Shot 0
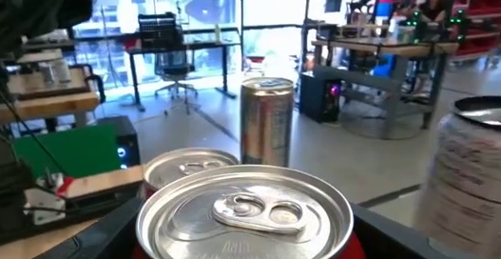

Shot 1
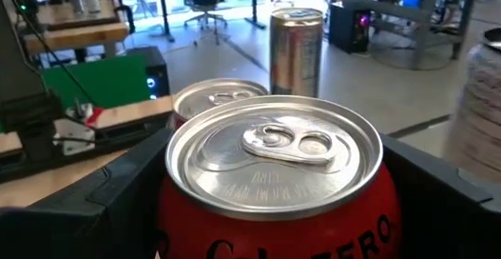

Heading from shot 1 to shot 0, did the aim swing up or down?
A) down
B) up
B

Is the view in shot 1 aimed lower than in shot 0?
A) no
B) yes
B

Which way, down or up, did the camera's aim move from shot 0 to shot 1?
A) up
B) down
B

